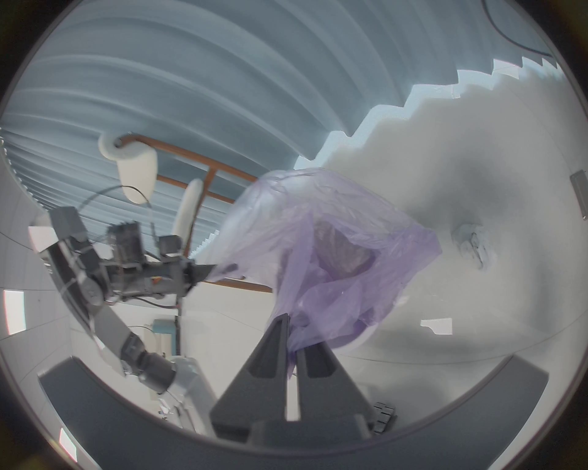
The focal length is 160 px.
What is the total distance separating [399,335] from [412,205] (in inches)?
13.04

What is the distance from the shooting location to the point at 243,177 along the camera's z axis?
57.0 cm

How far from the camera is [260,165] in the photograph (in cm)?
74.3

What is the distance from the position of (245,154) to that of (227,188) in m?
0.321

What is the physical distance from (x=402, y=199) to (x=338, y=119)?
33.6 centimetres

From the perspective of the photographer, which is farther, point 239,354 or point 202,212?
point 202,212

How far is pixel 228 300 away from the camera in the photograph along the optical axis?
3.492ft

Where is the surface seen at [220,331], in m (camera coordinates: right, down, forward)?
(-0.579, 0.755, 1.072)

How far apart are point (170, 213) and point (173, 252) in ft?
3.889

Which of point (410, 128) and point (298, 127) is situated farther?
point (298, 127)

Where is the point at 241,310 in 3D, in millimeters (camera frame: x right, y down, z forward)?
(-317, 445, 879)

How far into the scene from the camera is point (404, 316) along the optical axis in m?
0.309

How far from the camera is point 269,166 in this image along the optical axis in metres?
0.690

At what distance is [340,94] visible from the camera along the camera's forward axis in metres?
0.396

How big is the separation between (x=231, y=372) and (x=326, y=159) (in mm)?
1400

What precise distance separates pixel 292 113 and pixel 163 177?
0.643 m

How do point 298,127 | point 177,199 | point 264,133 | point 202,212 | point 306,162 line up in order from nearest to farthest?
1. point 298,127
2. point 264,133
3. point 306,162
4. point 177,199
5. point 202,212

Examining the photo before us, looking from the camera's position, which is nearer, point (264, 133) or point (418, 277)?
point (418, 277)

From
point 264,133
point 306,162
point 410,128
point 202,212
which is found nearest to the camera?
point 410,128

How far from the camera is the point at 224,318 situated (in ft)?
3.500

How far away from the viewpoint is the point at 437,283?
0.273m

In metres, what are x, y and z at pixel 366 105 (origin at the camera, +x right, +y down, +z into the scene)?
(0.264, -0.480, 0.451)

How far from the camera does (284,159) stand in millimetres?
709
